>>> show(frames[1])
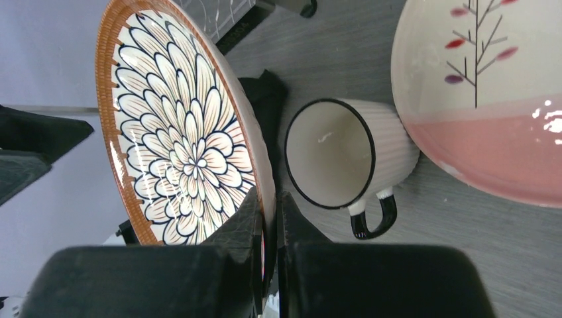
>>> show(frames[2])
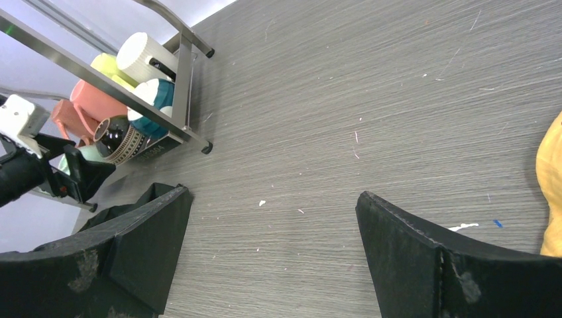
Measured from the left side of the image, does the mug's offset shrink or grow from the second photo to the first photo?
grow
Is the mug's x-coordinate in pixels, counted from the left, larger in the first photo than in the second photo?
yes
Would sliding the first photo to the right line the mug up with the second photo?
no
